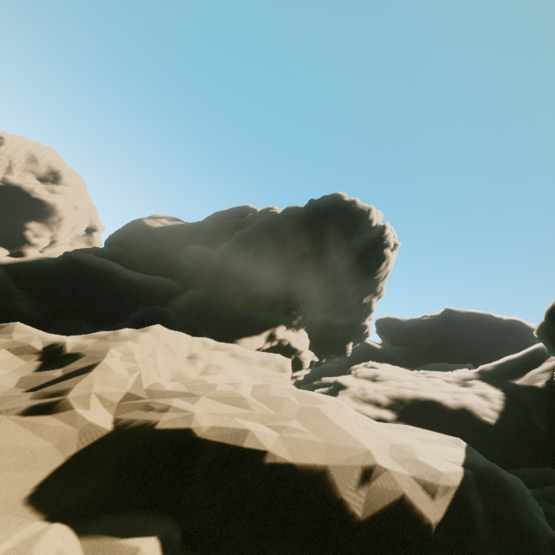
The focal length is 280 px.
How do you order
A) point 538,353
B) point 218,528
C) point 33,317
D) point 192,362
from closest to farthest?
point 218,528
point 192,362
point 33,317
point 538,353

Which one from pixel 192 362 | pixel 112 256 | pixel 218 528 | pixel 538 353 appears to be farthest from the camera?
pixel 112 256

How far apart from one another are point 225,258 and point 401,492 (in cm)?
3133

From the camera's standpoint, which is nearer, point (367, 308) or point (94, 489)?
point (94, 489)

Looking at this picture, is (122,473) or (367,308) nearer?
(122,473)

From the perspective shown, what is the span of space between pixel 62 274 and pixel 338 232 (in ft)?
91.2

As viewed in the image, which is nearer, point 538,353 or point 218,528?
point 218,528

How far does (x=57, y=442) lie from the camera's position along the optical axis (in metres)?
3.46

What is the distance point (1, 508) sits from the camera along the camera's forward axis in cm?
273

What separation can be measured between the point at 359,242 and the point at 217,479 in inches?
1438

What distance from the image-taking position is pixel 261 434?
3.60m

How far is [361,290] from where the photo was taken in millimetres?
38125

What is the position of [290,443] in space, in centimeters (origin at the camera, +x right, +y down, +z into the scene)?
(17, 215, 360)

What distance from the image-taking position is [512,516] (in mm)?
3480

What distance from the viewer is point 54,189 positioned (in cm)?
7369

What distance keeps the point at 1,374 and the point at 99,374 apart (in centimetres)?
157

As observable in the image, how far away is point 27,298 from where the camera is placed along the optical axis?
65.8 feet

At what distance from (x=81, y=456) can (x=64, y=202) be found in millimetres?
93720

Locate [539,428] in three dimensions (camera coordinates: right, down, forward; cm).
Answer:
(2001, 1155, 2117)

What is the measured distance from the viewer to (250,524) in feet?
9.64

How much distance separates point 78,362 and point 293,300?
25008 mm

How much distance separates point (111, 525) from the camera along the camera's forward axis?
109 inches

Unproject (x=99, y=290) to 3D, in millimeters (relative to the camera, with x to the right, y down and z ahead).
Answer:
(-15162, 1070, 23609)
